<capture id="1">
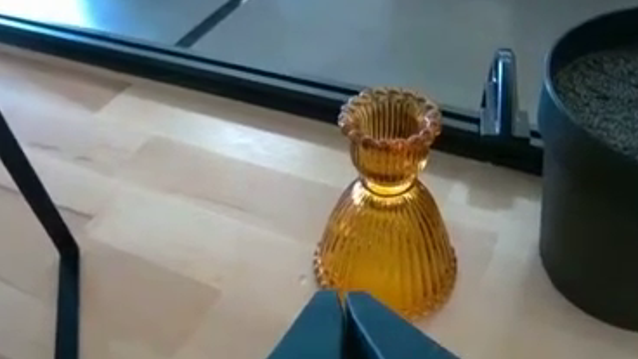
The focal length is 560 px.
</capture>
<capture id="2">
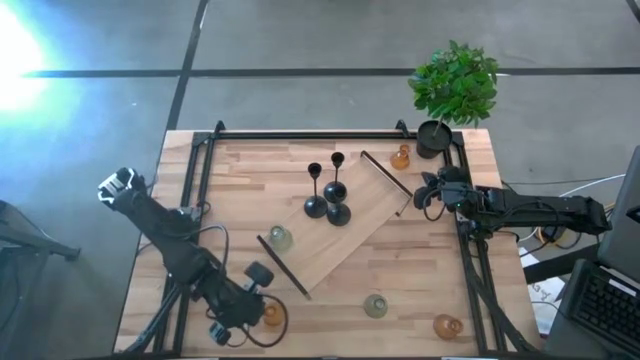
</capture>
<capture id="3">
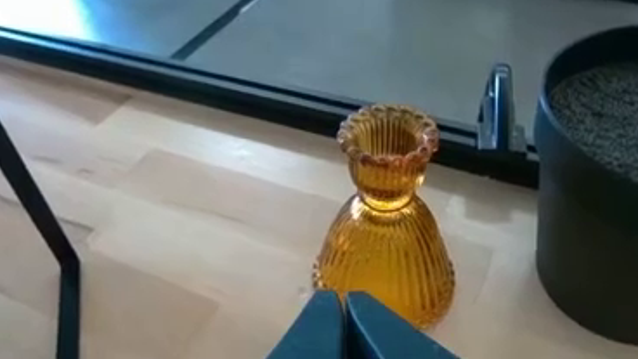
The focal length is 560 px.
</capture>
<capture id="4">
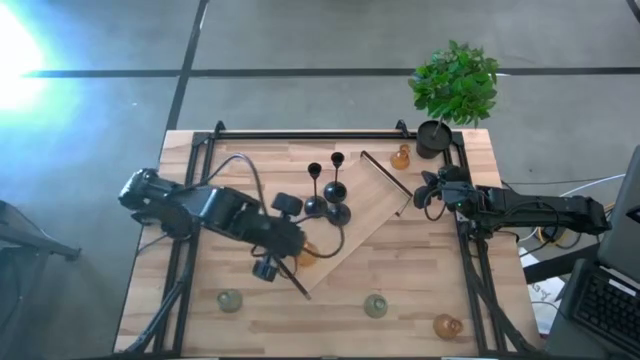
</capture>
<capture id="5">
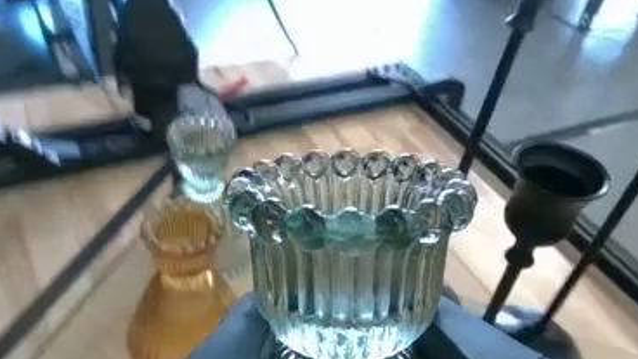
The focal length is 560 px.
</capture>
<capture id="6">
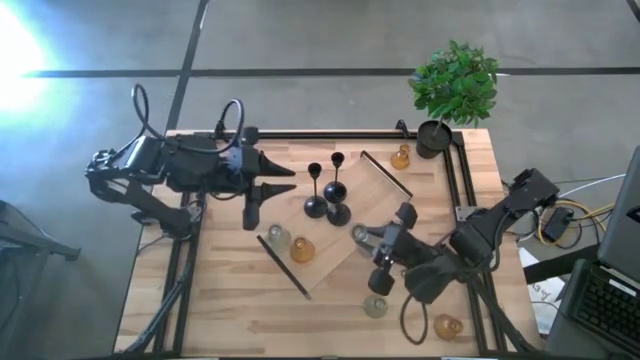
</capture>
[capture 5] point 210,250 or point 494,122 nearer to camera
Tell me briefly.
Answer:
Point 210,250, it seems.
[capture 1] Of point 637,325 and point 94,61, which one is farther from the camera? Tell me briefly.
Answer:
Point 94,61 is the farther one.
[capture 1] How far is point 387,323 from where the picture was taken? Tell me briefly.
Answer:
Its depth is about 9.0 centimeters.
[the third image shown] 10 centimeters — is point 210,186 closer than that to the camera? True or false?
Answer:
False.
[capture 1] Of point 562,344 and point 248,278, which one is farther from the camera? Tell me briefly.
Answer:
Farther: point 248,278
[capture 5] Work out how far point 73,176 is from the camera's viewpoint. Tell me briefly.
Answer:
It's roughly 62.9 centimeters from the lens.
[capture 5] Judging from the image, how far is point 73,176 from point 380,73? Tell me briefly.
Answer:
That's roughly 45.2 centimeters.
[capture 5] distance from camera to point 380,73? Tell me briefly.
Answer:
84.7 centimeters from the camera.
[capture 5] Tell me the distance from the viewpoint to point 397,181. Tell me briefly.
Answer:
The camera is 9.9 centimeters from point 397,181.
